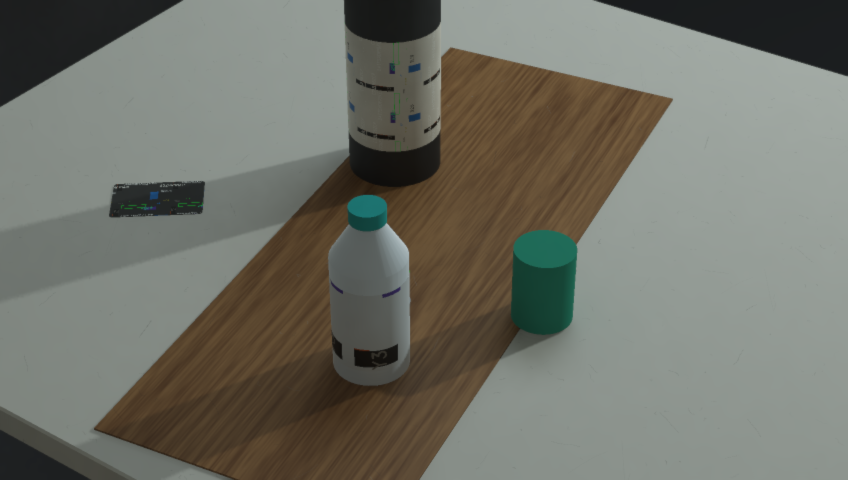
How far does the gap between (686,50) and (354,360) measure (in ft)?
2.104

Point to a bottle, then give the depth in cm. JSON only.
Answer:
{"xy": [369, 297], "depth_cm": 120.0}

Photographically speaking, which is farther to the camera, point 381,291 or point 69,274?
point 69,274

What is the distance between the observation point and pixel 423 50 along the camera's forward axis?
4.608 ft

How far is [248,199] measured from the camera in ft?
4.816

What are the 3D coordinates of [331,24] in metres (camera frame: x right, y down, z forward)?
(-0.103, -0.240, 1.743)

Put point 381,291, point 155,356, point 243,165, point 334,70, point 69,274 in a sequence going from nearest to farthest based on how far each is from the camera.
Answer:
point 381,291 → point 155,356 → point 69,274 → point 243,165 → point 334,70

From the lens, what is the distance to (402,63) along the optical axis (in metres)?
1.402

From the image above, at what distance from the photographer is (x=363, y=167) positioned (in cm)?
148.1

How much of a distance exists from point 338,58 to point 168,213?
32.3 cm

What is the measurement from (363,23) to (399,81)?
6.4 centimetres

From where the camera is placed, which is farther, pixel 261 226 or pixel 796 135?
pixel 796 135

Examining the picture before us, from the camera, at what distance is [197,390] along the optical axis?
1249 millimetres

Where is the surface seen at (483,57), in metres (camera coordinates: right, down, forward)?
(0.064, -0.196, 1.678)

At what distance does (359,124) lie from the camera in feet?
4.773

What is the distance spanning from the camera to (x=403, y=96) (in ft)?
4.667

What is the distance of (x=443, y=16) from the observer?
175.7 centimetres

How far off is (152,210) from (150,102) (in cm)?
19.6
